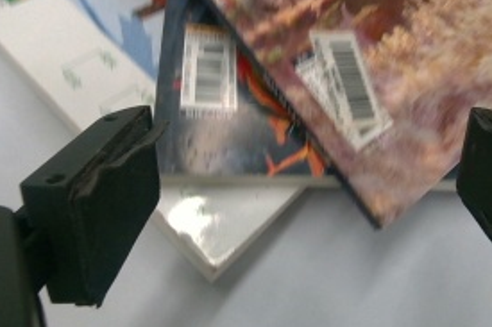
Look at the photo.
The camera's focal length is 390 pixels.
Suppose the red magazine and a cup placed at the exact middle of the image trade positions. Which way does the red magazine travel, left or right?
left

In a left-right mirrored copy of this photo, which side shows the red magazine, right or left?
left

